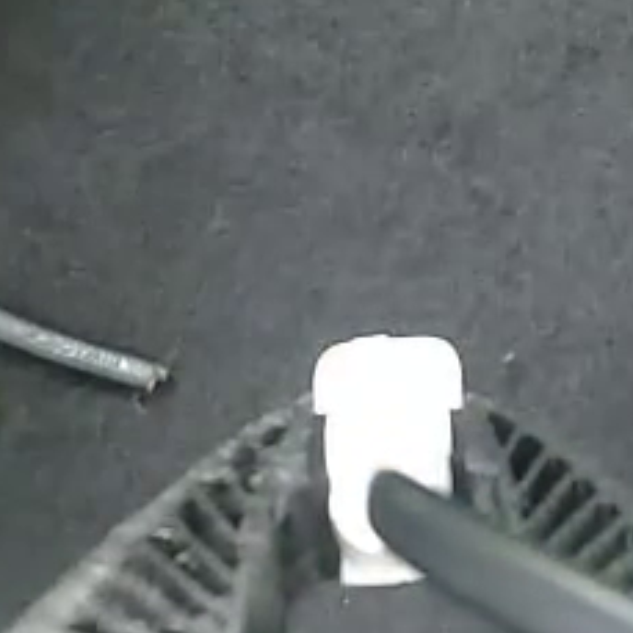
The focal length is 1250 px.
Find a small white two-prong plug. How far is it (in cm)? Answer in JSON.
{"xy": [380, 463], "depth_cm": 12.4}
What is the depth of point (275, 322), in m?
0.187
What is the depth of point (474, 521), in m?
0.107
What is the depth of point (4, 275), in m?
0.188
